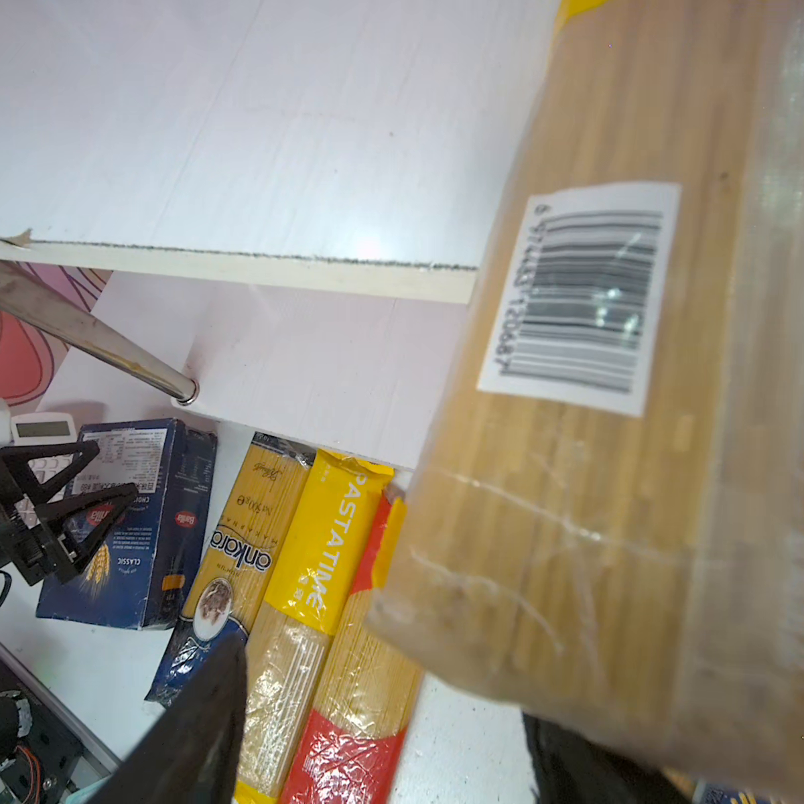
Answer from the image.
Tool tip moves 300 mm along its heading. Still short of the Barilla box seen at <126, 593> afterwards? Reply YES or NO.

NO.

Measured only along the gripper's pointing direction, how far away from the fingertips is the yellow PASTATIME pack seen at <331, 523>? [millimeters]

290

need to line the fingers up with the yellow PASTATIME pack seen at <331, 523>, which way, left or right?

left

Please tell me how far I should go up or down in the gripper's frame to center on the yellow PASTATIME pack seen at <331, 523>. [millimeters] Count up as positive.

-215

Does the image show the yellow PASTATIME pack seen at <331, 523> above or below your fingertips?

Above.

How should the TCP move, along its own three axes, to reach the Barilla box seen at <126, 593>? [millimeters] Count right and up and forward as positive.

(-253, -267, 253)

